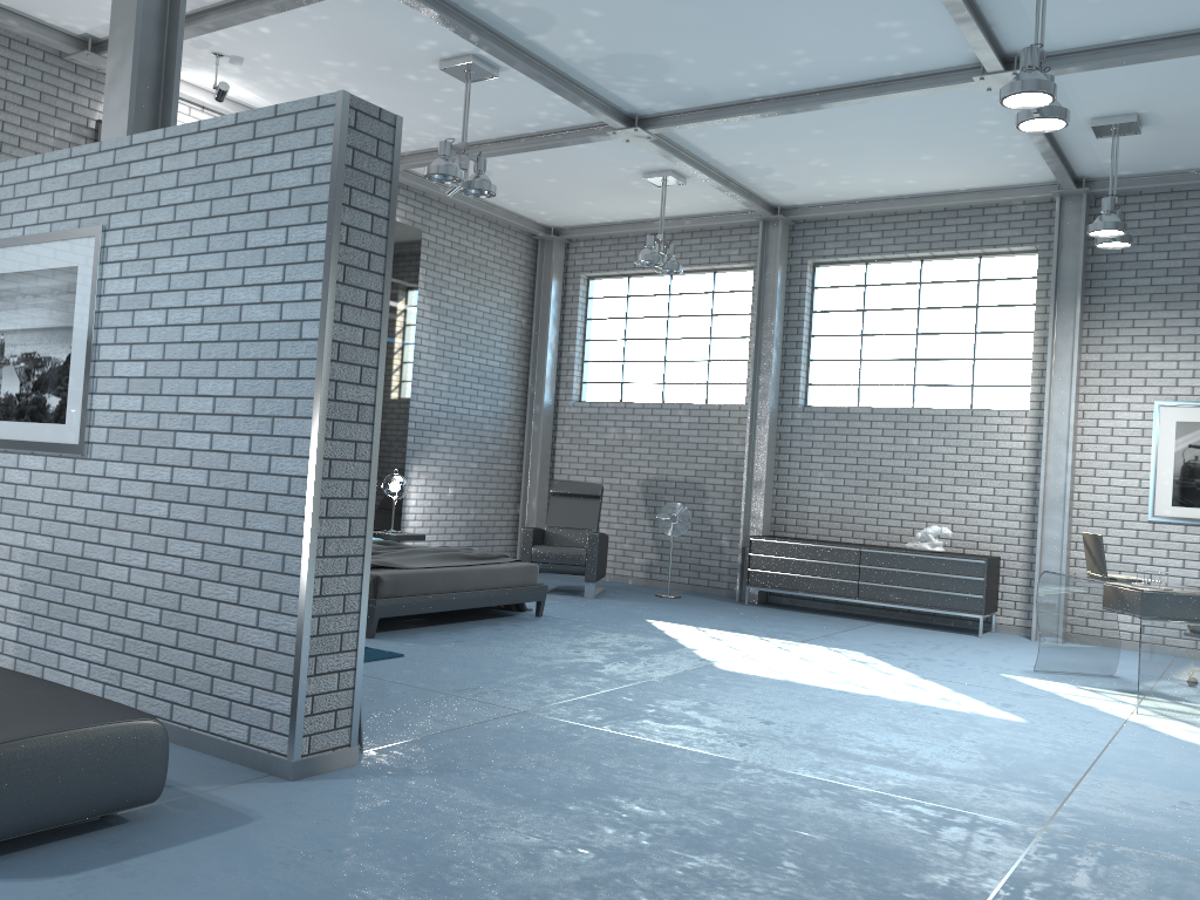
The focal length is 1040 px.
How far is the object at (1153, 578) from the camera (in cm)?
618.3
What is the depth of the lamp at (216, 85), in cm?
750.3
